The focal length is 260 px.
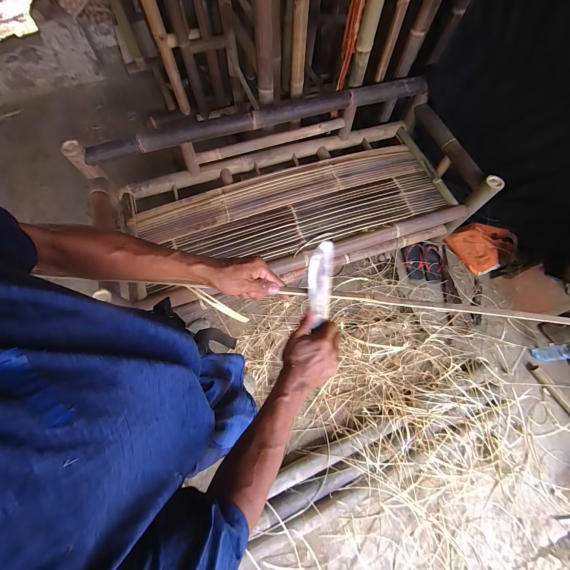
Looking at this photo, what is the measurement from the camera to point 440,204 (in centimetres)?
120.4

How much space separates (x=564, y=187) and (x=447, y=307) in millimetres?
1270

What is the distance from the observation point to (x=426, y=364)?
1216 millimetres

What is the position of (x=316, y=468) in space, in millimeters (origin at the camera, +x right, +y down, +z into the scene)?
(127, 736, 1038)

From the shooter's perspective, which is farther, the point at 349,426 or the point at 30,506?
the point at 349,426

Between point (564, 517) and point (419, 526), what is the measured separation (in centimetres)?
56.8

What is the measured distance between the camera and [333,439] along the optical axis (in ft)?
3.591

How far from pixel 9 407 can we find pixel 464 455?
1363 mm

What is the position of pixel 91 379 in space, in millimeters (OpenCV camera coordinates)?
(-161, 79, 216)

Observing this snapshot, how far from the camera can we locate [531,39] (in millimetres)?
1140

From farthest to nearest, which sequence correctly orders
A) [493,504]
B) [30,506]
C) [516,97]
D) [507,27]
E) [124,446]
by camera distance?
1. [516,97]
2. [507,27]
3. [493,504]
4. [124,446]
5. [30,506]

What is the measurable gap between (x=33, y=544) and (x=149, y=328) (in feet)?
0.678

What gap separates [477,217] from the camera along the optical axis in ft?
4.489

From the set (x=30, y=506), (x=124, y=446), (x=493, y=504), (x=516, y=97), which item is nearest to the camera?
(x=30, y=506)

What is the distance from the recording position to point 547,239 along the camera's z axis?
1.194m

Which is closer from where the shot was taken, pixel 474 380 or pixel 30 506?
pixel 30 506

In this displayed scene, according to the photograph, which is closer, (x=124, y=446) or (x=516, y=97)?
(x=124, y=446)

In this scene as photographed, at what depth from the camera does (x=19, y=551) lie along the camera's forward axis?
0.142 metres

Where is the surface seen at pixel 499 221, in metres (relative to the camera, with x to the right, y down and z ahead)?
(1.094, -0.326, 1.324)

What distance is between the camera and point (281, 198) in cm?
123.9

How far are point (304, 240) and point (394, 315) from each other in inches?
23.87

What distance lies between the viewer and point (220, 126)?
44.23 inches

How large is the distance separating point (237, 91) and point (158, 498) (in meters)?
2.090
